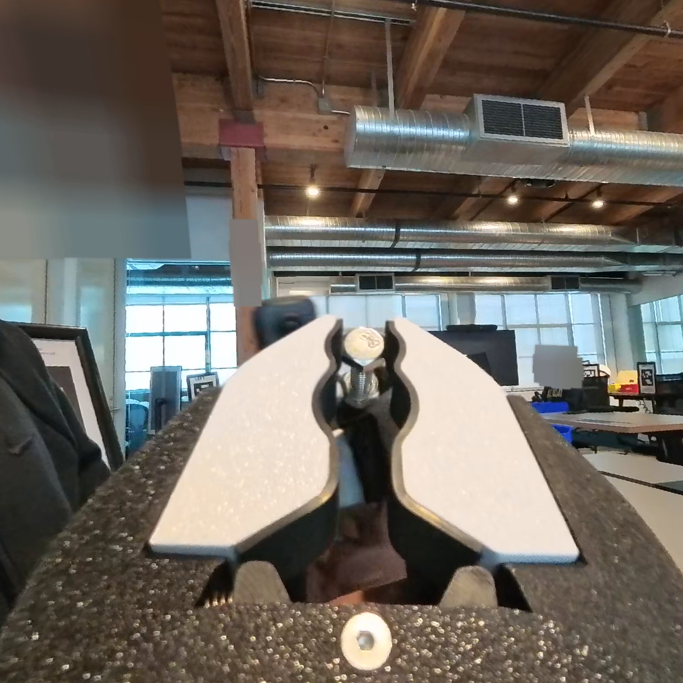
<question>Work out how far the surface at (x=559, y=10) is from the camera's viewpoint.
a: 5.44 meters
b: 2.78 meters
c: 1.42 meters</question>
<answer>b: 2.78 meters</answer>
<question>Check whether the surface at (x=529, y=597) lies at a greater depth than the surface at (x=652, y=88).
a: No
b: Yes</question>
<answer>a: No</answer>
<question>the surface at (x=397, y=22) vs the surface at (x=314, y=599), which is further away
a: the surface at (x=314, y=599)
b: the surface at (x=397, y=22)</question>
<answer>b: the surface at (x=397, y=22)</answer>
